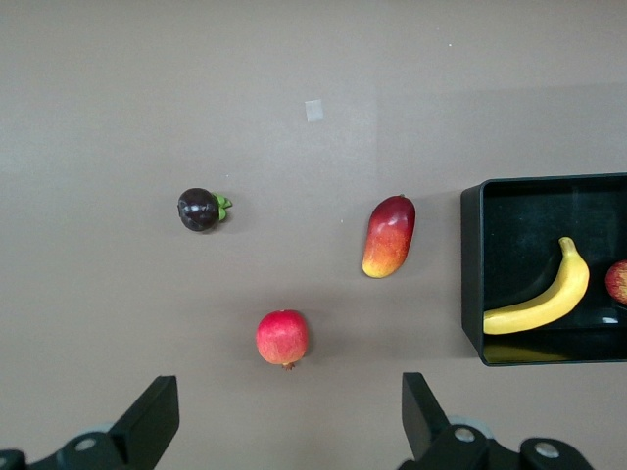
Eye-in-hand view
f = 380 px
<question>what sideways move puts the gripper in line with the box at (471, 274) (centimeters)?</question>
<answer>22.5 to the right</answer>
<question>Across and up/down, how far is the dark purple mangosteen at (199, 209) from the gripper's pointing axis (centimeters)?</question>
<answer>15.1 to the left, 7.2 up</answer>
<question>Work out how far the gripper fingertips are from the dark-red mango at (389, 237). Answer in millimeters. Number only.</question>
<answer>378</answer>
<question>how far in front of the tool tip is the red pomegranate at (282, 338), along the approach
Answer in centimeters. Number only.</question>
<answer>35.8</answer>
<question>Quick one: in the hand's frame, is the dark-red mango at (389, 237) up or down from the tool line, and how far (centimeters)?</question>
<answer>3.3 up</answer>
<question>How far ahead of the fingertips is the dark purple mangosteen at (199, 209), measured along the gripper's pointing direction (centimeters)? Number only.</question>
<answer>36.5</answer>
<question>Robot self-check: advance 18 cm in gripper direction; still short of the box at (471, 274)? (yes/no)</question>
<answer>Yes</answer>
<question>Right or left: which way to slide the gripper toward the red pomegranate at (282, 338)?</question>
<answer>left</answer>
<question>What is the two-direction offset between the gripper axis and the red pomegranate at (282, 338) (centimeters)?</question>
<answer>3.8 to the left, 10.8 down</answer>
